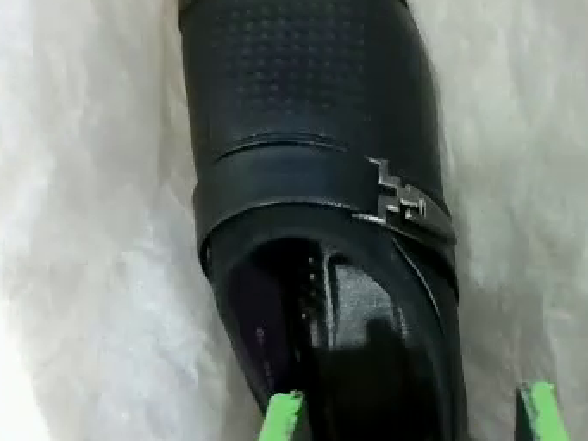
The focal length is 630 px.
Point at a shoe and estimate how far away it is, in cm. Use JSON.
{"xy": [323, 223], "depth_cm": 15.2}
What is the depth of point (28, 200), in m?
0.173
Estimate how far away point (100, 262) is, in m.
0.194
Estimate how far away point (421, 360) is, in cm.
16.4
